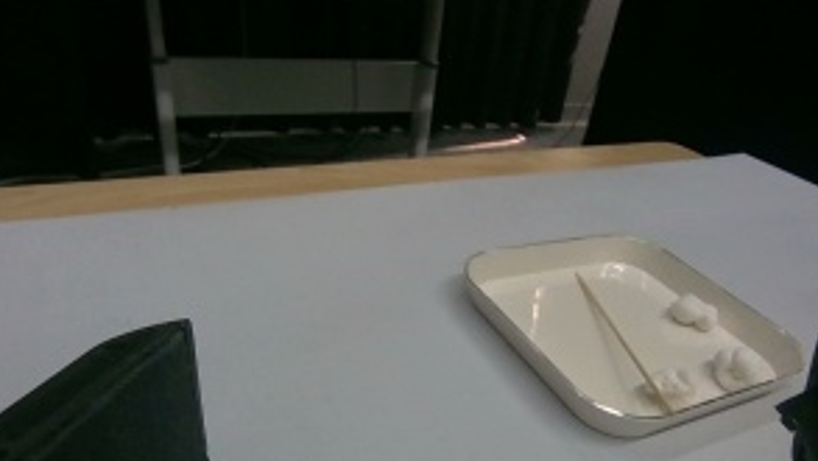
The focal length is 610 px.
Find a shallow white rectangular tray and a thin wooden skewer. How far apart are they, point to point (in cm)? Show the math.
Shallow white rectangular tray: pixel (534, 300), depth ≈ 36.2 cm
Thin wooden skewer: pixel (590, 297), depth ≈ 37.2 cm
Gap across the image ≈ 3.6 cm
Depth gap = 37.2 − 36.2 = 1.0 cm
Total distance = √(gap across the image² + depth gap²) = √(3.6² + 1.0²) = 3.7 cm
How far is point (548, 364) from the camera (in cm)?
28.5
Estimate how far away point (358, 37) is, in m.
1.799
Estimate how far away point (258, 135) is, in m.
2.118
